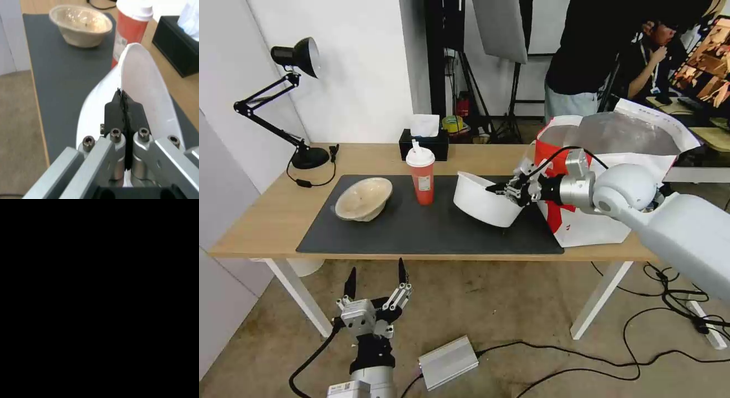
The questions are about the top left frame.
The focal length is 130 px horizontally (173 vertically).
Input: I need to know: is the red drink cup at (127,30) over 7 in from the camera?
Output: Yes.
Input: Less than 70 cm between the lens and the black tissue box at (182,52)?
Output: Yes.
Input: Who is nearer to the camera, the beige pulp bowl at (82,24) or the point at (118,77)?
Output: The point at (118,77).
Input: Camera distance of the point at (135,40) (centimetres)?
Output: Approx. 32.1 cm.
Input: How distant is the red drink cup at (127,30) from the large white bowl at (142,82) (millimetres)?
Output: Approx. 124 mm.
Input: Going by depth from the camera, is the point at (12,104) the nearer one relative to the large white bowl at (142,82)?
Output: No.
